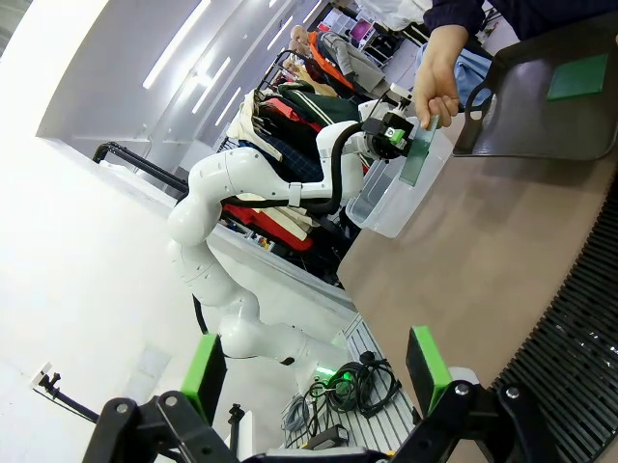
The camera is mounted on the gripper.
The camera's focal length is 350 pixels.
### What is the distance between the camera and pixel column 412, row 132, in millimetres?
I'd estimate 655 mm.

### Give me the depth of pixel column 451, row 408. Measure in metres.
That's 0.095 m.

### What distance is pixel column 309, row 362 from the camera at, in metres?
It's roughly 0.968 m from the lens.

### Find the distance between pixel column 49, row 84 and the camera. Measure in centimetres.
Approximately 153.2 cm.

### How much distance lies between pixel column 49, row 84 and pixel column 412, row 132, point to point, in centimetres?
210.8 cm

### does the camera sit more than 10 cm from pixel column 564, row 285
Yes

